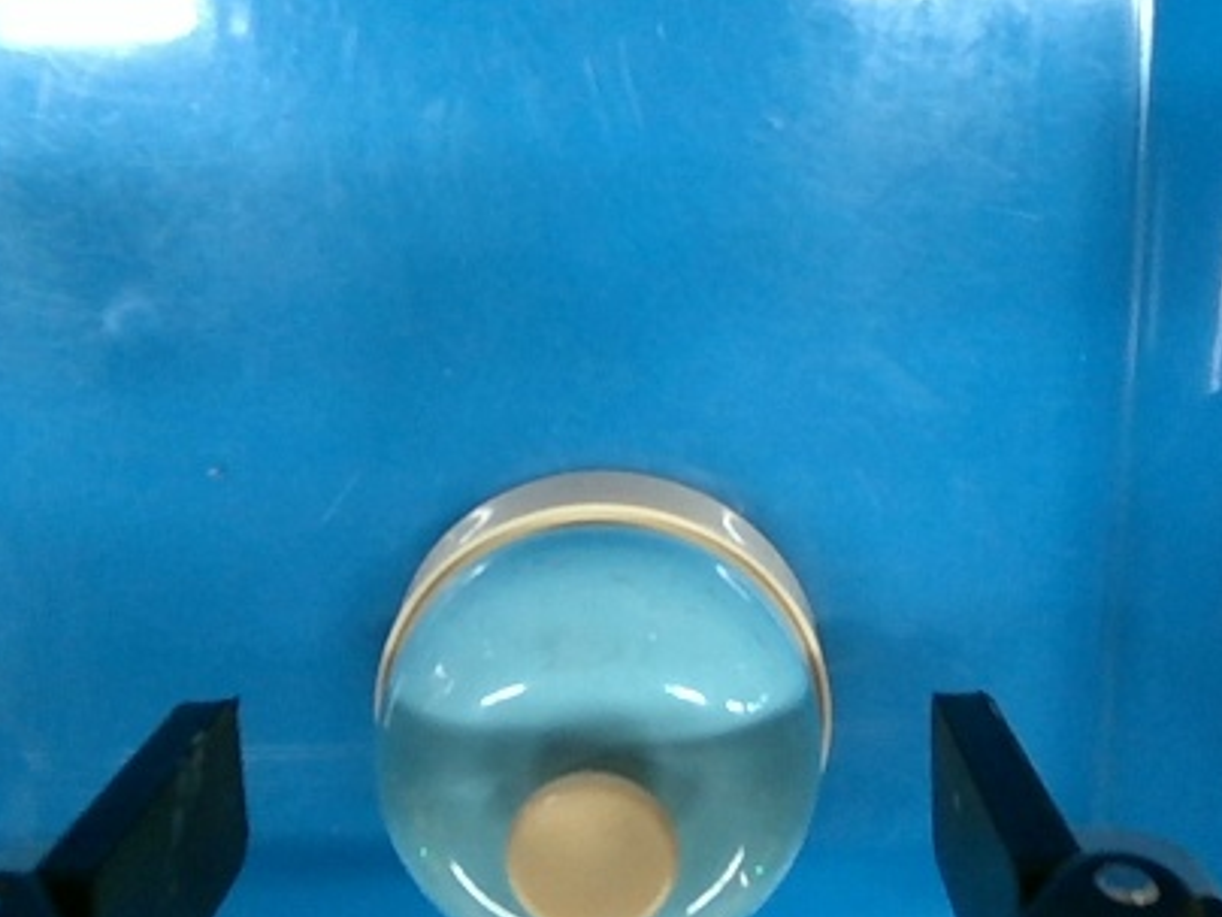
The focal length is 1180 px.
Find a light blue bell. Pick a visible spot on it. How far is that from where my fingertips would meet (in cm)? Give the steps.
Where the fingertips would meet: pixel (586, 718), depth ~ 16.4 cm
Light blue bell: pixel (603, 712), depth ~ 14.2 cm
Forward = object depth - fingertip depth = 14.2 - 16.4 = -2.2 cm
Right of the fingertips ~ 0.4 cm
Down from the fingertips ~ -0.9 cm
Total distance = sqrt(forward**2 + right**2 + down**2) = sqrt((-2.2)**2 + 0.4**2 + (-0.9)**2) = 2.4 cm
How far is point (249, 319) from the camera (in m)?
0.168
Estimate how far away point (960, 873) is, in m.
0.133
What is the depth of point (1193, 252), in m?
0.156
